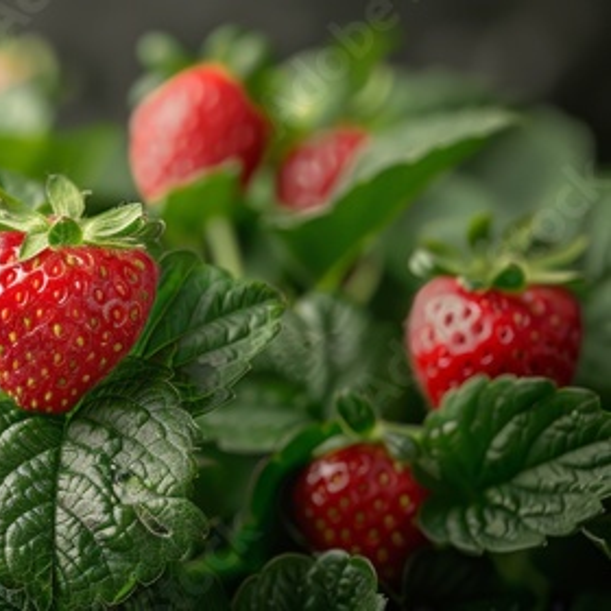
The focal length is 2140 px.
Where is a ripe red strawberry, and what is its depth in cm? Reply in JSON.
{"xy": [57, 297], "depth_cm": 36.1}
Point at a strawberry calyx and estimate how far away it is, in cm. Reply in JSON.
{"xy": [62, 221], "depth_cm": 36.2}
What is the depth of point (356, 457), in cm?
40.3
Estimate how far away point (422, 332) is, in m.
0.413
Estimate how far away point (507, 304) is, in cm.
40.6
